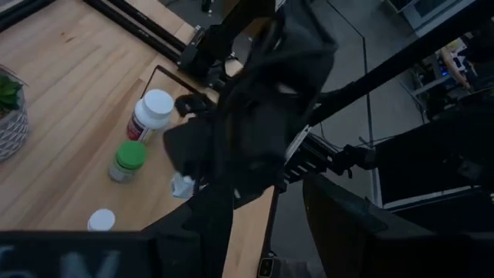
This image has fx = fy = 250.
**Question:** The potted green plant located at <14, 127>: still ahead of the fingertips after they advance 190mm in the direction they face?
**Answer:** yes

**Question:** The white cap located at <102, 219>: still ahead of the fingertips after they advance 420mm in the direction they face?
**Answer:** no

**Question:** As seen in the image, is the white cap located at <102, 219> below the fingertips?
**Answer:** yes

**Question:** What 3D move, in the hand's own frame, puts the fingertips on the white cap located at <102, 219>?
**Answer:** left 23cm / down 18cm / forward 21cm

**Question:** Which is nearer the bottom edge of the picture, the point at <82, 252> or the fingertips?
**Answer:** the point at <82, 252>

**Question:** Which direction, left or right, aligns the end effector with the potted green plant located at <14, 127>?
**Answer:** left

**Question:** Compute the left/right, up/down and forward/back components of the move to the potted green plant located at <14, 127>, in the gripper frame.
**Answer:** left 36cm / down 5cm / forward 26cm

